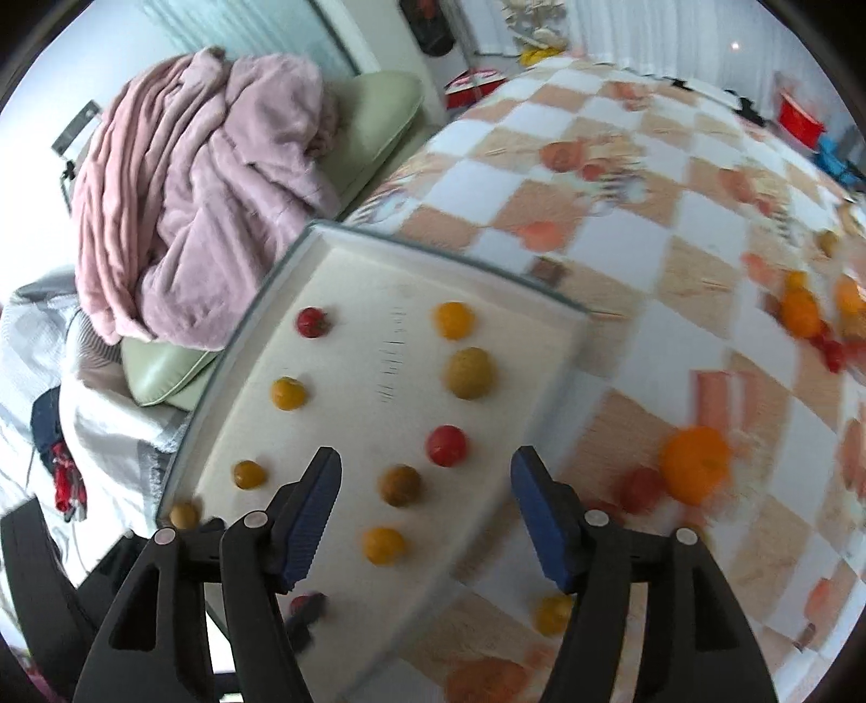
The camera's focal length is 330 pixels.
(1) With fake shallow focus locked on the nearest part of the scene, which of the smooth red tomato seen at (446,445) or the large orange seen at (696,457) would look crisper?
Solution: The large orange.
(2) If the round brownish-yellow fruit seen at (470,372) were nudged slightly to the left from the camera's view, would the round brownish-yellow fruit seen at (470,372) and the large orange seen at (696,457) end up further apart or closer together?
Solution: Further apart.
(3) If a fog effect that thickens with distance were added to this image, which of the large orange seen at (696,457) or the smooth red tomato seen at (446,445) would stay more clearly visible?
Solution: The large orange.
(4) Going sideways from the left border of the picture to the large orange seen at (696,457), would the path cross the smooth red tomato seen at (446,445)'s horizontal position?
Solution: Yes.
